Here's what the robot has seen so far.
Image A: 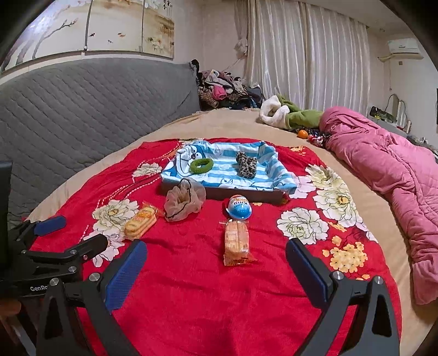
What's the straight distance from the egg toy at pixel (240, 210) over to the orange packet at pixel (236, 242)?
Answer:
Approximately 0.083 meters.
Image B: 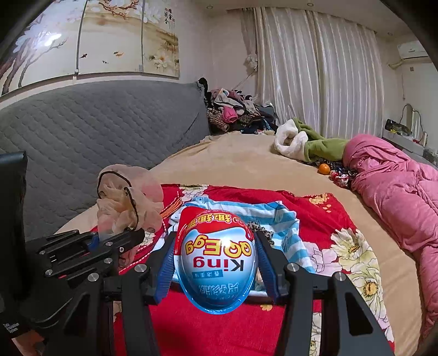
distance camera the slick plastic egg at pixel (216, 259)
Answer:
Approximately 0.078 meters.
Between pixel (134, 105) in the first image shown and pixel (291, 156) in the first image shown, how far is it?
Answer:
Approximately 0.945 meters.
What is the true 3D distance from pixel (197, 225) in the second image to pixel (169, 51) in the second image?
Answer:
Approximately 1.890 meters.
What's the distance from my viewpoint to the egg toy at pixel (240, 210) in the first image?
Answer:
Approximately 0.320 meters.
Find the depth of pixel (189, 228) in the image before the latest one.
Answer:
Approximately 0.317 meters.
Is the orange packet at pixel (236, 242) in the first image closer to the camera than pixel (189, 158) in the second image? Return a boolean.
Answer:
True
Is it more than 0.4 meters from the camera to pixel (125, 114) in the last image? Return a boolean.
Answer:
True
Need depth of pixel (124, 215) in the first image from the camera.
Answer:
Approximately 0.332 meters.
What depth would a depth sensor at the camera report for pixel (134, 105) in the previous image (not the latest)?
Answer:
Approximately 0.869 meters.
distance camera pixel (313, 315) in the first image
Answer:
Approximately 0.157 meters.
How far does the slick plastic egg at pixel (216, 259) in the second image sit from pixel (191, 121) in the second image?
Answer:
Approximately 1.507 meters.
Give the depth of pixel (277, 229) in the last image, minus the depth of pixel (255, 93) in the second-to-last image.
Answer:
-1.705 meters.
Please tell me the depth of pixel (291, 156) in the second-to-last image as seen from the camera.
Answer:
Approximately 0.540 meters.
